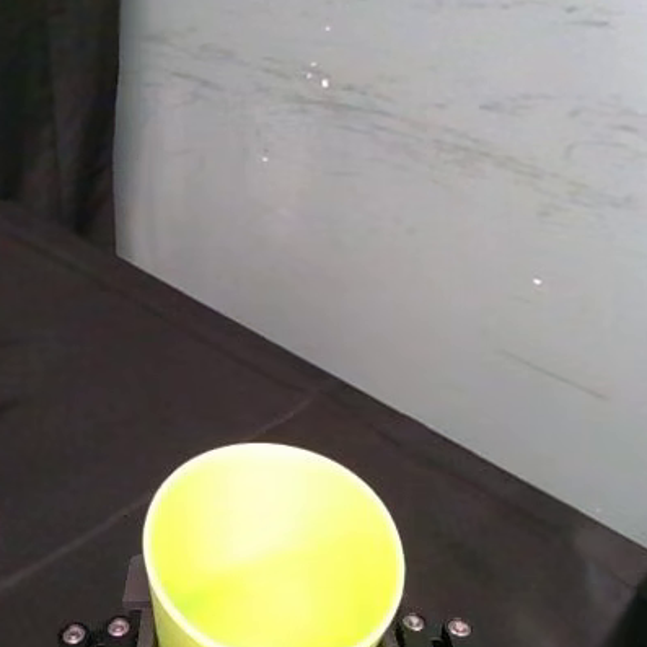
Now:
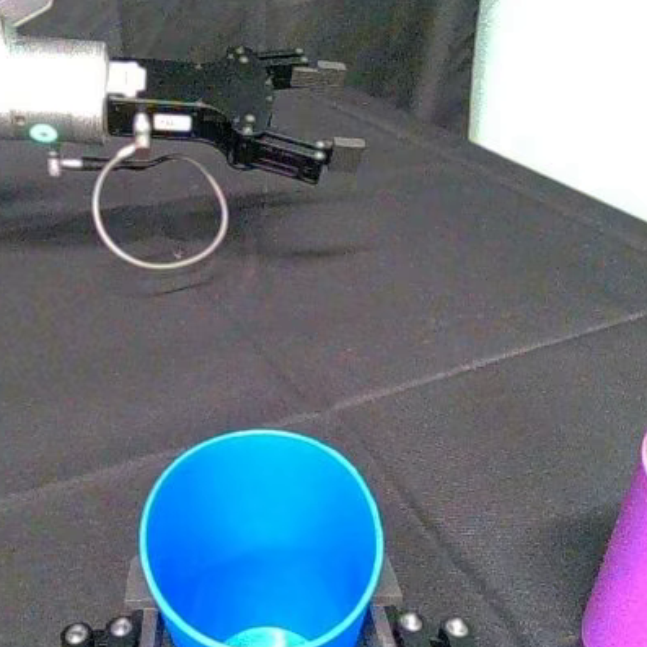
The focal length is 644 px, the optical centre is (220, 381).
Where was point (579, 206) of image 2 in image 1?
[210, 324]
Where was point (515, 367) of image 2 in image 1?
hidden
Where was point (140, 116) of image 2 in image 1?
out of view
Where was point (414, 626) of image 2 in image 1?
on the gripper
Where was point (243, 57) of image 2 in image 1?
out of view
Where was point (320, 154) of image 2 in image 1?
out of view
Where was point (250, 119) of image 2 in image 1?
out of view
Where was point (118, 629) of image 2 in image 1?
on the gripper
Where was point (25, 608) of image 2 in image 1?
out of view
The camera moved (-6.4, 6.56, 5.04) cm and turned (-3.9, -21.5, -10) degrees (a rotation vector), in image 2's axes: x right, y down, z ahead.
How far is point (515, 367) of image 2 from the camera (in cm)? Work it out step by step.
In image 1: hidden, so can't triangulate
Depth ≈ 34.3 cm
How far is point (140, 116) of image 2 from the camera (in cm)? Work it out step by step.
In image 1: out of view, so can't triangulate
Depth ≈ 36.5 cm
